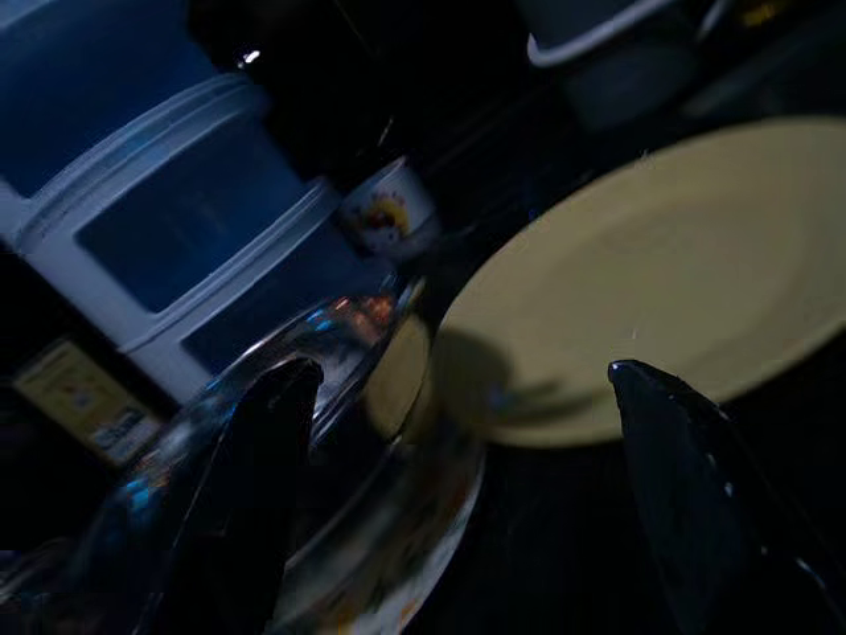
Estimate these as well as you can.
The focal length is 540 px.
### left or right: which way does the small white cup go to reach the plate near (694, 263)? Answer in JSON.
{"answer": "right"}

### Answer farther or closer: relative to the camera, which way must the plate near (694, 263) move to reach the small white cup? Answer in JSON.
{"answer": "farther"}

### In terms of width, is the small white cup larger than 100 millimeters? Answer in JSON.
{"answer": false}

